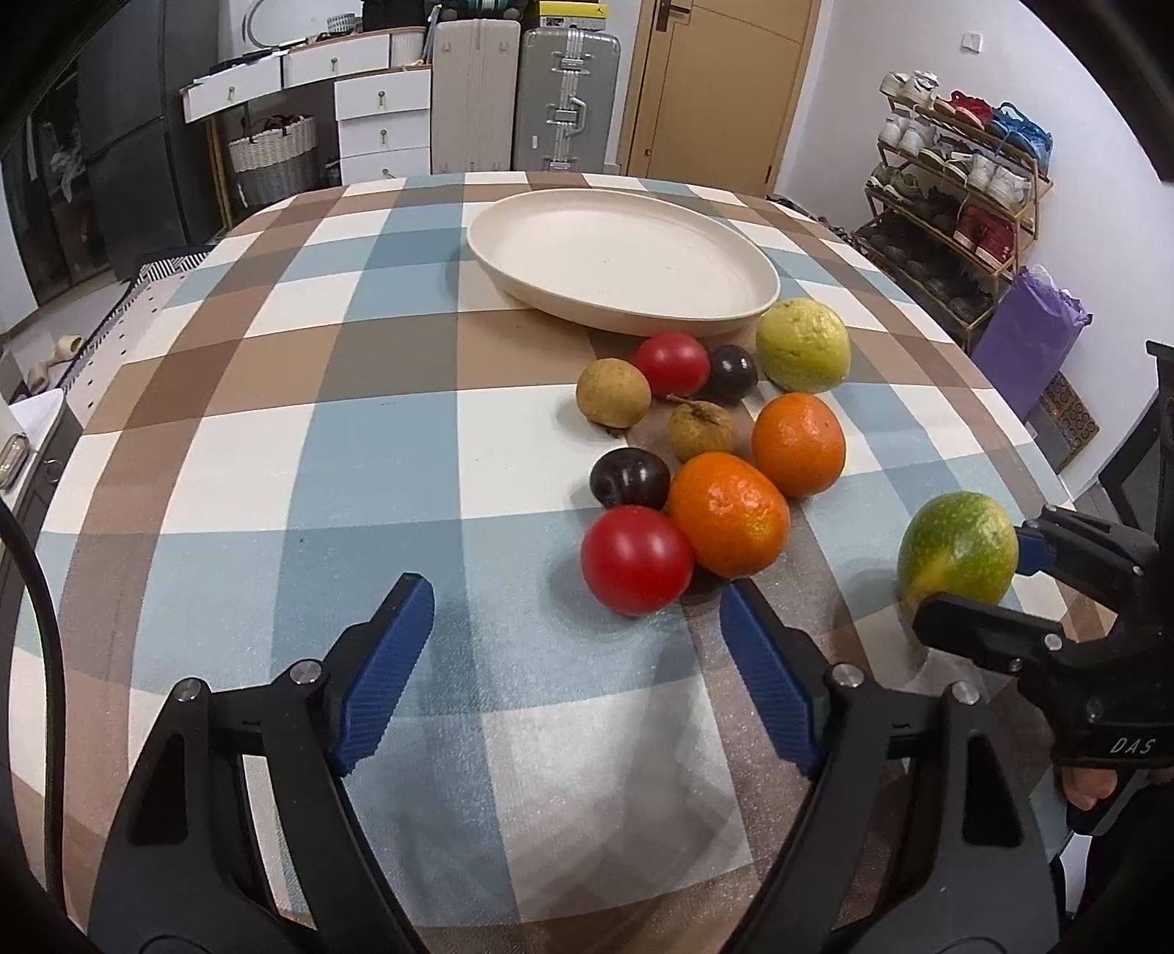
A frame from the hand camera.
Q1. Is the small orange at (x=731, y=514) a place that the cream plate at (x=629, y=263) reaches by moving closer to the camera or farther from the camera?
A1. Closer.

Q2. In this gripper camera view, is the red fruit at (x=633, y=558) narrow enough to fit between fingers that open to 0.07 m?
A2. Yes.

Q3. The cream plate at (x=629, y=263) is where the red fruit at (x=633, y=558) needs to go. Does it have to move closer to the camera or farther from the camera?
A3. Farther.

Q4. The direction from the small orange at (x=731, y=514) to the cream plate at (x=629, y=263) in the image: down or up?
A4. Up.

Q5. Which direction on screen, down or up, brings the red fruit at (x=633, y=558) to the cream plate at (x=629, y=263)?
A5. Up.

